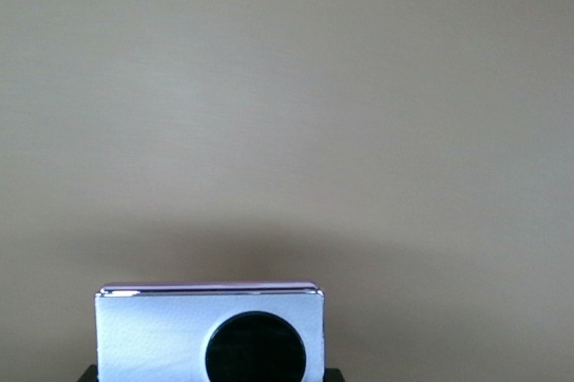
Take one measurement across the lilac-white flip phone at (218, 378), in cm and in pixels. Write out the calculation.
True span ≈ 7.1 cm
Endpoints: (98, 378), (322, 378)
Span in pixels = 322 − 98 = 224 px
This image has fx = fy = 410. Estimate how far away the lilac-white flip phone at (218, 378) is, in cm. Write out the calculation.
Distance = focal length × true span ÷ span in pixels = 410 × 7.1 ÷ 224 = 13.0 cm
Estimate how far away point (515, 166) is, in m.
0.225
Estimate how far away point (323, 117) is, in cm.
22.2
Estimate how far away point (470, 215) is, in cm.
22.9
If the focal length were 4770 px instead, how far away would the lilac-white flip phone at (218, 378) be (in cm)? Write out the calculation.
Distance = focal length × true span ÷ span in pixels = 4770 × 7.1 ÷ 224 = 151.2 cm
